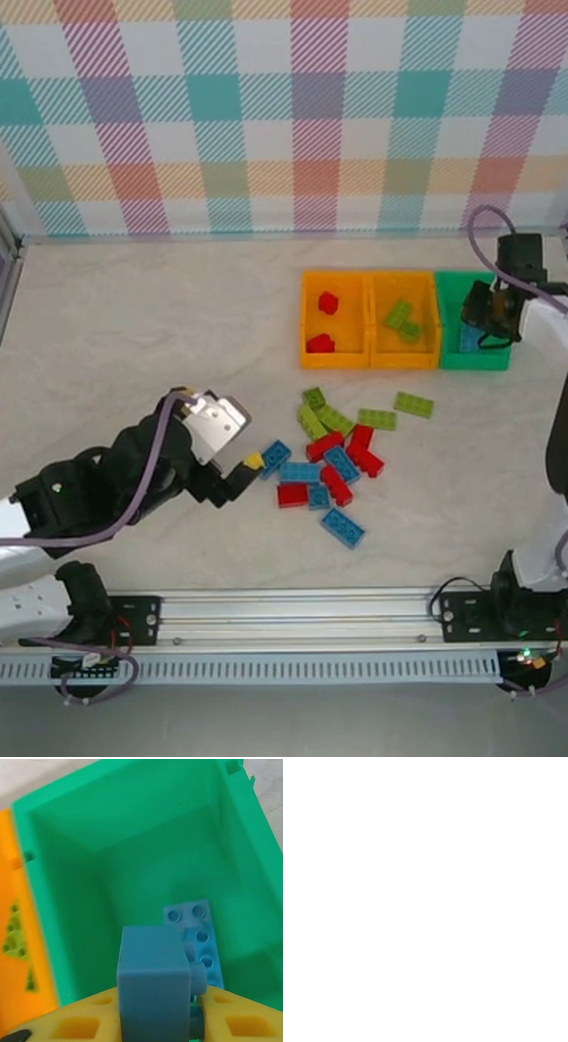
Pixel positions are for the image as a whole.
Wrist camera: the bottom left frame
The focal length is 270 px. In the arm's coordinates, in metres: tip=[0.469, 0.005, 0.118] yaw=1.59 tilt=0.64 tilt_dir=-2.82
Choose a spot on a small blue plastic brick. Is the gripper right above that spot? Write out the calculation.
Small blue plastic brick: at (153, 994)
Where the gripper would land: (162, 1000)
Gap right in the image ≈ 0.003 m
Gap up in the image ≈ 0.007 m
Image right, in the arm's axes = (cos(yaw), sin(yaw)) = (cos(1.59), sin(1.59)) = (-0.019, 1.000)
Image up, in the arm's axes = (-sin(yaw), cos(yaw)) = (-1.000, -0.019)
Move = gap right × image right + gap up × image up = 0.003 × (-0.019, 1.000) + 0.007 × (-1.000, -0.019) = (-0.007, 0.003) m
Goal = tip + move = (0.469, 0.005) + (-0.007, 0.003) = (0.462, 0.008) m
Length of the move = √((-0.007)² + 0.003²) = 0.008 m
Lined up (within 0.02 m)? 0.008 < 0.02, so yes
